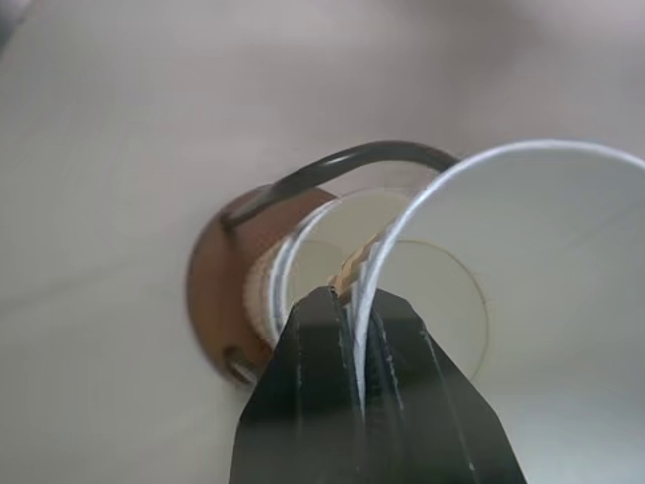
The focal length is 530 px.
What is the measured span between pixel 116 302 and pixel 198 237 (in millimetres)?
49

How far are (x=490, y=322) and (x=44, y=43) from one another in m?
0.231

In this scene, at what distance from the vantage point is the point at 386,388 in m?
0.066

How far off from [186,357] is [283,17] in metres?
0.185

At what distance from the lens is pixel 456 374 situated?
2.63 inches

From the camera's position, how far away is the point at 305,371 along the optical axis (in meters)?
0.065

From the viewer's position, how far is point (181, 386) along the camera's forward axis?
24.7 centimetres

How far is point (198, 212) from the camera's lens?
256 millimetres

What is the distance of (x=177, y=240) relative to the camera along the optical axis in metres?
0.252

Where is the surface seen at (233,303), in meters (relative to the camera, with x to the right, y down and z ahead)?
(-0.044, 0.030, 0.255)

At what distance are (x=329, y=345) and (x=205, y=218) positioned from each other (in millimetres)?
198

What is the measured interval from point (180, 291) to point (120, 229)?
1.61 inches

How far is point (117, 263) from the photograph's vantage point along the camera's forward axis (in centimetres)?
24.2

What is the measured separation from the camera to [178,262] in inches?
9.87

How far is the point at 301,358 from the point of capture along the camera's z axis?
0.068 metres

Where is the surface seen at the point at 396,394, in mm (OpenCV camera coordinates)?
(9, 19, 65)

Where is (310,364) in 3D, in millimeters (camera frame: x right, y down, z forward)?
(-2, 16, 66)
